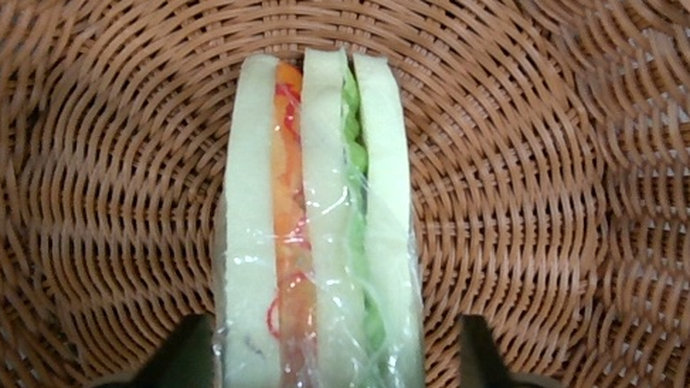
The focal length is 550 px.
> In image terms, is the basket at (601, 97) left of the end effector? (Y/N)
N
> I want to point straight at the basket at (601, 97). In my camera view, up or down?
Shift up, then it points at the basket at (601, 97).
> Forward distance along the gripper's axis, fingertips to the basket at (601, 97)? Roughly is fine.
3 cm.
